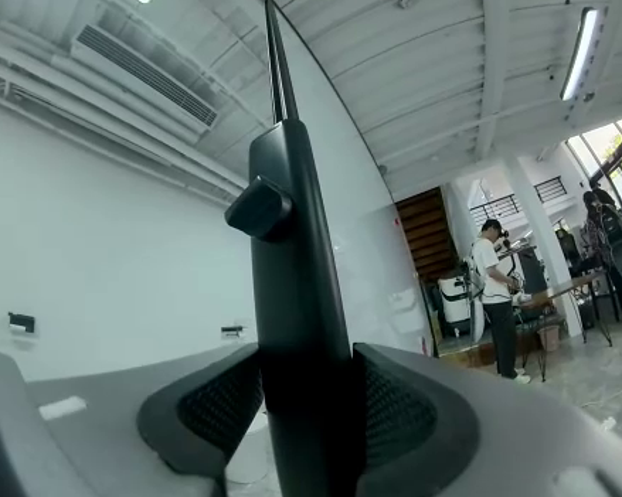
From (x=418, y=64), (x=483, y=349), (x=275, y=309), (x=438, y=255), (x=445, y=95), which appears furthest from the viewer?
(x=438, y=255)

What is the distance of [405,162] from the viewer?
2.585 m

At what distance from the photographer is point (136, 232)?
138.3cm

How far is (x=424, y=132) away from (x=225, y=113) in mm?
2090

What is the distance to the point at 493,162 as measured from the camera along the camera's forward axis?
2.272m

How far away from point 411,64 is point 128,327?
2.918 meters

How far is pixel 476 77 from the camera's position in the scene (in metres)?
1.382

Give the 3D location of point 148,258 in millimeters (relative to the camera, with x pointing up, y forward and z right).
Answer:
(-83, 1417, -1260)

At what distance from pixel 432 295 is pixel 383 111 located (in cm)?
284.0

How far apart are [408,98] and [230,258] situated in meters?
2.377

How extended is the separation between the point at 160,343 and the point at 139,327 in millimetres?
194

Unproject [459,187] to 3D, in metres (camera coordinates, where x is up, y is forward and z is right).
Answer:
(0.903, 2.762, 2.232)

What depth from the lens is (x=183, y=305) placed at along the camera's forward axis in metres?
1.560

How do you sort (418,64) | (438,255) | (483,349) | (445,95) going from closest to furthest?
(418,64)
(445,95)
(483,349)
(438,255)

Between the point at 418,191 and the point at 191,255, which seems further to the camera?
the point at 418,191

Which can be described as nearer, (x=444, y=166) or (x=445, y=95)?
(x=445, y=95)

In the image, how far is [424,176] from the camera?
268.0 cm

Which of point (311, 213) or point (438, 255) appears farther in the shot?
point (438, 255)

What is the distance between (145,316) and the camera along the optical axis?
1268 millimetres

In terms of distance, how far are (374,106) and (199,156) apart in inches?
64.33

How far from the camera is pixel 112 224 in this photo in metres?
1.227

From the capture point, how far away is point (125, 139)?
1.236 metres

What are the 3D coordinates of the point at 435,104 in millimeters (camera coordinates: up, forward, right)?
(1444, 1716, 1257)
